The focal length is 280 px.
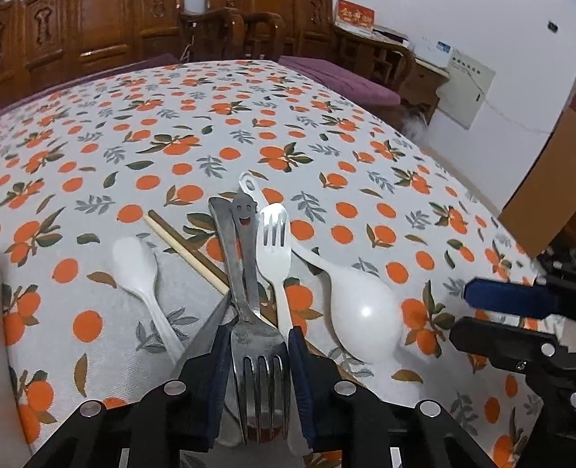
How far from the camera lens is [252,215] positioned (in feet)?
0.665

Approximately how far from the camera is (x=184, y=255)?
17.8cm

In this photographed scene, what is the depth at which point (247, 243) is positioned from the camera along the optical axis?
18.7cm

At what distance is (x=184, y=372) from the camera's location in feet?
0.265

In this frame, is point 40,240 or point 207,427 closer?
point 207,427

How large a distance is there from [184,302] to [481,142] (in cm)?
176.7

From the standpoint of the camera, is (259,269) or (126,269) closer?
(126,269)

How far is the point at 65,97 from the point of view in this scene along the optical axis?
1.161ft

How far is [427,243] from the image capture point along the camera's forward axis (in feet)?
0.804

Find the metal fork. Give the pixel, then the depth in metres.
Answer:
[259, 365], 0.108 metres

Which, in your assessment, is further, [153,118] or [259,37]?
[259,37]

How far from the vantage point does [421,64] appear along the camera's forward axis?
1.176 meters

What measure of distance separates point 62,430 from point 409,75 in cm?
136.5

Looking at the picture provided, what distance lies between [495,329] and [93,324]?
207mm

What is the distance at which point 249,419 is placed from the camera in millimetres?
100

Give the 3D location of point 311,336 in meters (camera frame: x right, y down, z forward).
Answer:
(0.015, 0.060, 0.158)

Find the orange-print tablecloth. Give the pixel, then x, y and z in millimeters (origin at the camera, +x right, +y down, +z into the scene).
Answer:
(353, 145), at (85, -115, 345)

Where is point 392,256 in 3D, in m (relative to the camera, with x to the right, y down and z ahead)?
(0.086, 0.017, 0.220)

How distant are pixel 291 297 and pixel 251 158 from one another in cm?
15.7
